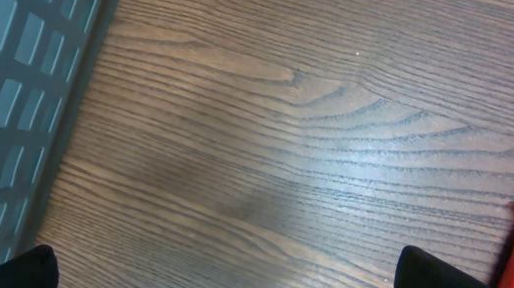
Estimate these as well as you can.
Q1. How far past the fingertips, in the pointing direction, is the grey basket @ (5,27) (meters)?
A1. Around 0.090 m.

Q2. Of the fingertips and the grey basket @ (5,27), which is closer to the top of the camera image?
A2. The grey basket @ (5,27).

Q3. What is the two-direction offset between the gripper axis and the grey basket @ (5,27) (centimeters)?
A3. 10.2 cm to the left, 5.8 cm up.

